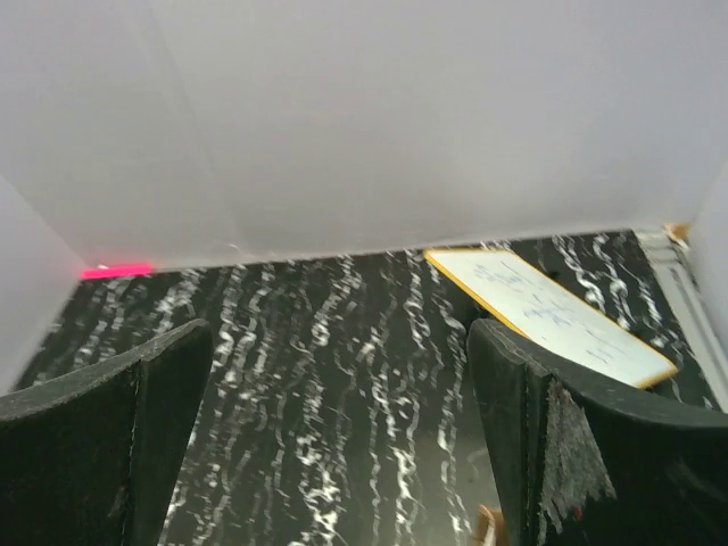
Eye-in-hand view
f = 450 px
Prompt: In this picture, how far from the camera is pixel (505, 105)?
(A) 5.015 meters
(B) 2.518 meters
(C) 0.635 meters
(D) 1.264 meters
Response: C

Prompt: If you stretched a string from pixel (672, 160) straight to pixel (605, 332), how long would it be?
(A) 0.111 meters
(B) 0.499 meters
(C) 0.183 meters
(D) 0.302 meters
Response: D

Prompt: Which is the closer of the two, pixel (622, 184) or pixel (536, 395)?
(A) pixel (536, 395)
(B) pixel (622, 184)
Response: A

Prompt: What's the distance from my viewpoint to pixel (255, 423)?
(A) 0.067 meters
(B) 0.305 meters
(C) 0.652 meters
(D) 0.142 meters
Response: C

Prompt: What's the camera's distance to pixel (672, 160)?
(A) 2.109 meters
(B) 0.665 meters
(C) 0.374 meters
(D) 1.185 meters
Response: B

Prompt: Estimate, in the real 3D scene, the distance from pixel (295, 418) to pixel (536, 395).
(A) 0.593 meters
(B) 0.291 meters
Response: A

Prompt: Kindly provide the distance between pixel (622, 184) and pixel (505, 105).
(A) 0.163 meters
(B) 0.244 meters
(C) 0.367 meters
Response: B

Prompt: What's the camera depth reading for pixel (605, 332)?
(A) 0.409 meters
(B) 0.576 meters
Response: B

